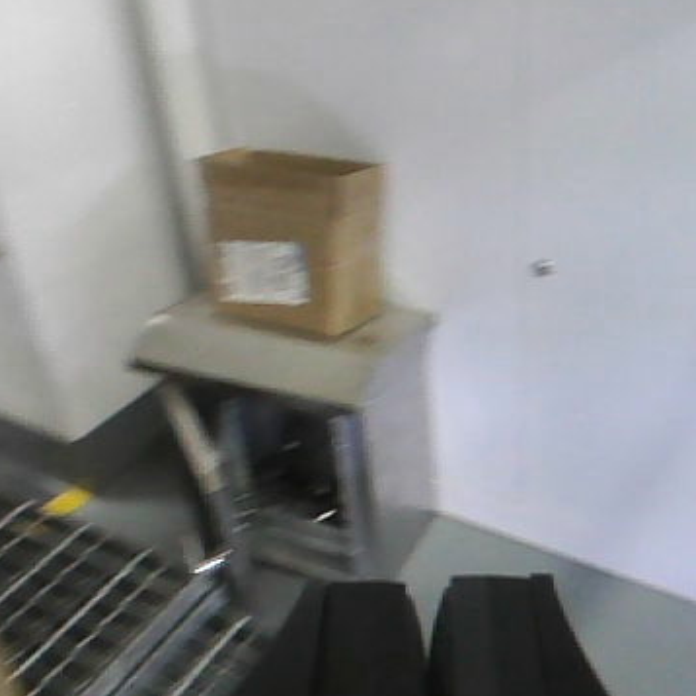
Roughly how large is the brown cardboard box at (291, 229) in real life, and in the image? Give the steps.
Actual size ~ 25.0 cm
Endpoints: (291, 154), (291, 328)
Size in the image = 328 - 154 = 174 px
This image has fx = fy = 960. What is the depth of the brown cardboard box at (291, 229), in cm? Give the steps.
Distance = focal length * actual size / size in the image = 960 * 25.0 / 174 = 137.9 cm
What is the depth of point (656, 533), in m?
1.365
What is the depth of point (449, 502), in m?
1.578
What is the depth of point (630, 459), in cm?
131.7
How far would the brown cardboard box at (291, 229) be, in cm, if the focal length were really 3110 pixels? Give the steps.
Distance = focal length * actual size / size in the image = 3110 * 25.0 / 174 = 446.8 cm
